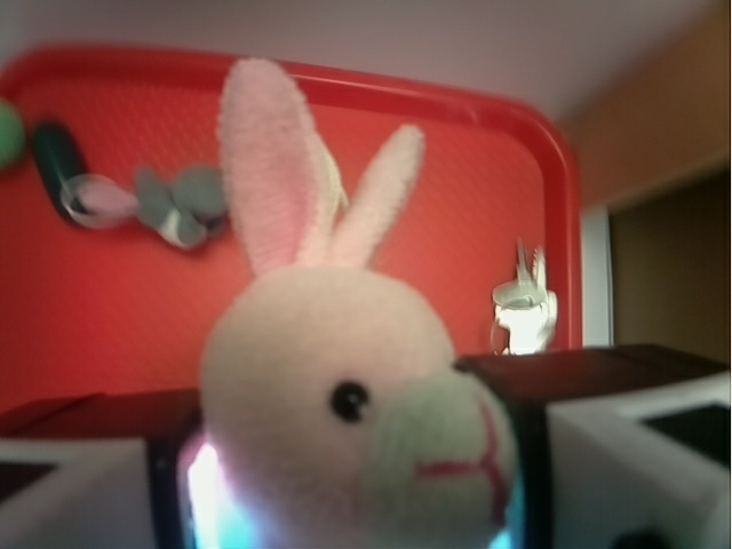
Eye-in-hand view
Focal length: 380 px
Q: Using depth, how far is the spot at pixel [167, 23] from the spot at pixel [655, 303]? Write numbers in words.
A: Thirty-six centimetres
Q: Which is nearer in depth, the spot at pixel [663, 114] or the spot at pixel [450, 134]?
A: The spot at pixel [663, 114]
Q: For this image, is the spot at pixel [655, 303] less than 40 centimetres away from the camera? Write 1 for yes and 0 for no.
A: 1
